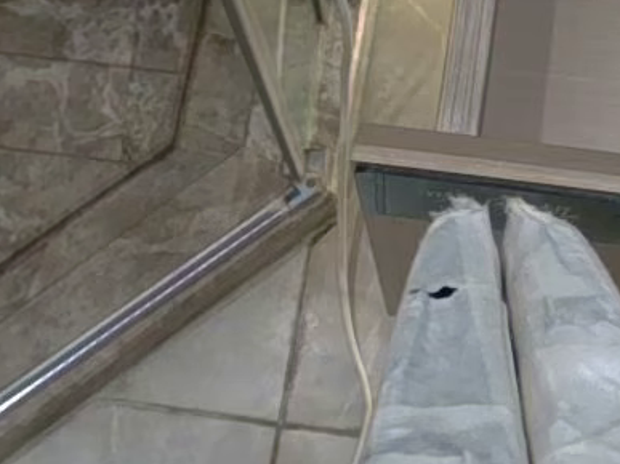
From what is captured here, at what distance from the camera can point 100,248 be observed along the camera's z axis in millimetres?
764

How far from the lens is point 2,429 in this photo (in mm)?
741

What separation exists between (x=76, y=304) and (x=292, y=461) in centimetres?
19.3

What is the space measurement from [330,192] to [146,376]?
0.603 ft

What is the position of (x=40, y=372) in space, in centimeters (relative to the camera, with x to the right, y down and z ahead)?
(-19.0, 9.9, 75.4)

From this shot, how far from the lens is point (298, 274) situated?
75.6cm

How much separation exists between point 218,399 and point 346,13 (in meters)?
0.299

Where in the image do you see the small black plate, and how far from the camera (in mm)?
(611, 213), 306 mm

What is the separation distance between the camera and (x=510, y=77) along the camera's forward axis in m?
0.517

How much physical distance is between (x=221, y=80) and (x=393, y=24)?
0.444ft

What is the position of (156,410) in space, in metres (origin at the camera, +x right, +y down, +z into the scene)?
(-0.107, 0.124, 0.735)

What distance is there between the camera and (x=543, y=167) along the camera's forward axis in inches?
11.85

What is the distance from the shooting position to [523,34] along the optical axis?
0.523 m

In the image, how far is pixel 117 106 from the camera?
801 mm

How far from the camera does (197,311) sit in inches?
29.61
